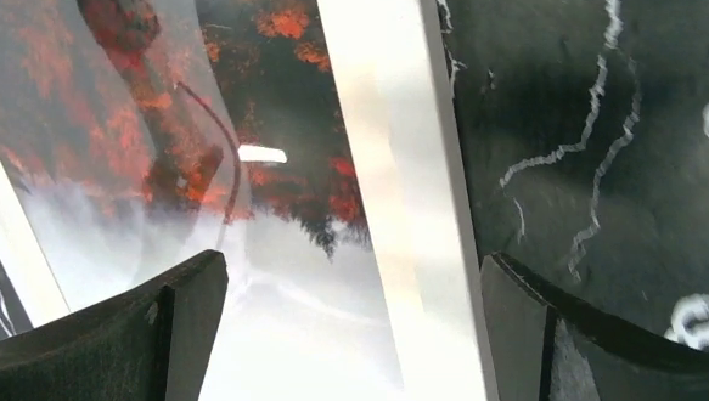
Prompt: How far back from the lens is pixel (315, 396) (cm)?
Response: The camera is 28.5cm from pixel (315, 396).

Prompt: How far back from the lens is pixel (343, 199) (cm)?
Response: The camera is 22.7cm from pixel (343, 199).

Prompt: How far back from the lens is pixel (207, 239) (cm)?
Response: The camera is 27.8cm from pixel (207, 239).

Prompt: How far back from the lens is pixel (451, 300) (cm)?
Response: The camera is 21.9cm from pixel (451, 300).

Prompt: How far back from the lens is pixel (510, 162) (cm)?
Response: The camera is 18.8cm from pixel (510, 162).

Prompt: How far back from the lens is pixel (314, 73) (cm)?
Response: The camera is 20.9cm from pixel (314, 73).

